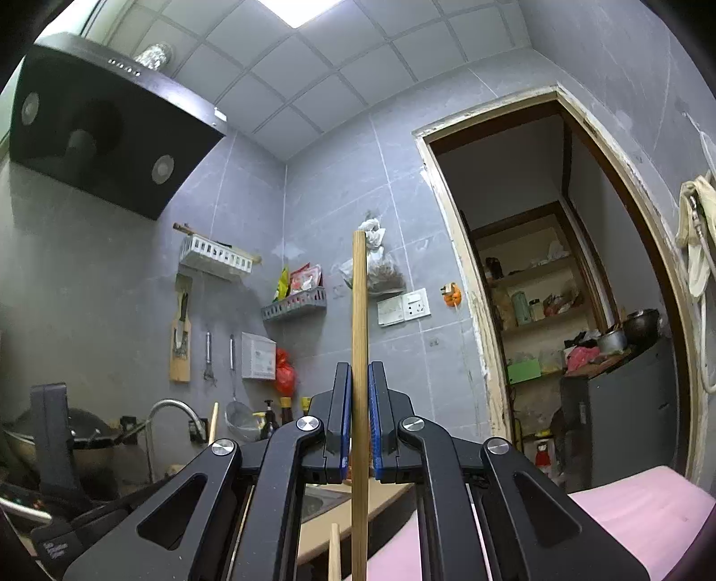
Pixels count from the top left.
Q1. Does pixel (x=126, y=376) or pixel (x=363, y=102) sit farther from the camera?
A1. pixel (x=363, y=102)

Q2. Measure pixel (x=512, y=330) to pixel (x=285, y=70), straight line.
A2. 2082 mm

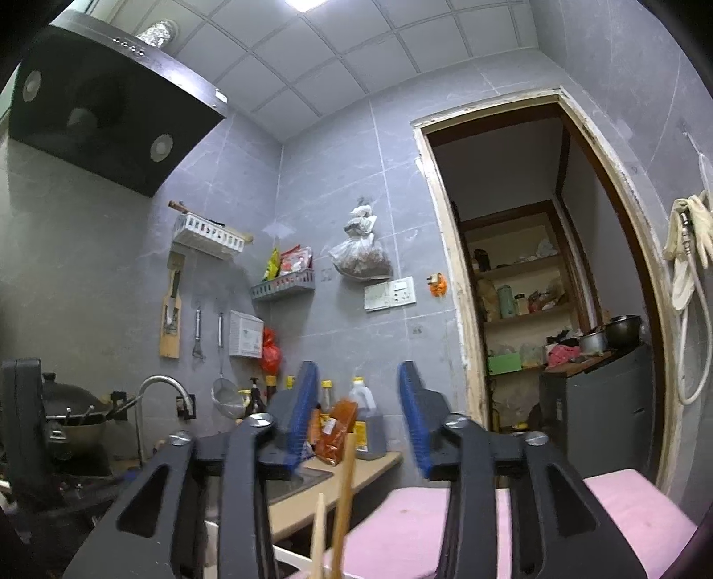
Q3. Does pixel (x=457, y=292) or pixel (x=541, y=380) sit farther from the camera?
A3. pixel (x=541, y=380)

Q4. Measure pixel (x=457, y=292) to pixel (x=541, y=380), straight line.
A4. 939 mm

